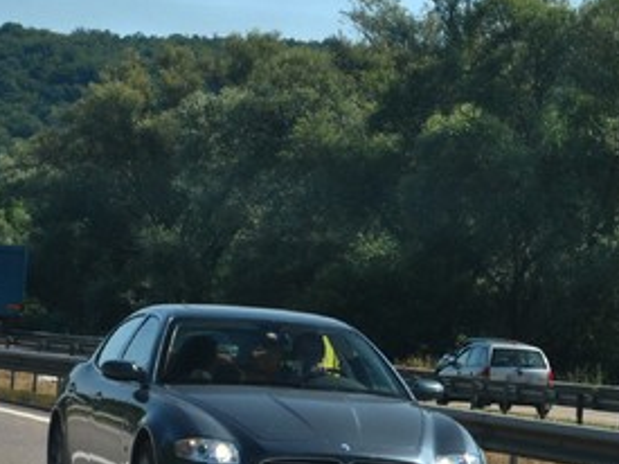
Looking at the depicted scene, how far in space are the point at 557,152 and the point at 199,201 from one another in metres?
18.0

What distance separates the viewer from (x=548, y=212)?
213ft

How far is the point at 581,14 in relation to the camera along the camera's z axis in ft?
226

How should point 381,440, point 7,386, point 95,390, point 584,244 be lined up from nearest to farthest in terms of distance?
point 381,440 → point 95,390 → point 7,386 → point 584,244

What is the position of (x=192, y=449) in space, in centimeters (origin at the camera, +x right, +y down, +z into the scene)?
(-60, 112, 1106)

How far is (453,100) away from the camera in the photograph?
73.9 metres

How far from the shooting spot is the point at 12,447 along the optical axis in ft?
68.1

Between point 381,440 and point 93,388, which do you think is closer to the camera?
point 381,440

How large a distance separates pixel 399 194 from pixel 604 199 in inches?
251

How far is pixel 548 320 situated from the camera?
65.2 metres

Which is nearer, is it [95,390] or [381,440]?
[381,440]

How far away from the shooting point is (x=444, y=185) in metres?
66.1

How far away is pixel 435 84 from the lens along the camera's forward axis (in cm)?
7527

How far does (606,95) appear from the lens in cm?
6609

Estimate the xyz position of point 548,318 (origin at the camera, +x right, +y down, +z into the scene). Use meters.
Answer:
(7.24, 2.63, 65.22)

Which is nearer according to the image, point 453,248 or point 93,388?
point 93,388

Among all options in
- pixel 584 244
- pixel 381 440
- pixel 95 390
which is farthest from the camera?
pixel 584 244

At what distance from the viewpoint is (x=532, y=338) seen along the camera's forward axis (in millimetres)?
65888

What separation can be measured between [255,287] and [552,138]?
1302cm

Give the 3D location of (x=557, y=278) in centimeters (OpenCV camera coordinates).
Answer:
(740, 138, 6427)

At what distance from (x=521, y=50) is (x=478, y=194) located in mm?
7218

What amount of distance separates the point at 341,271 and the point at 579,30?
10837 mm

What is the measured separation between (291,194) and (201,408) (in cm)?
6212
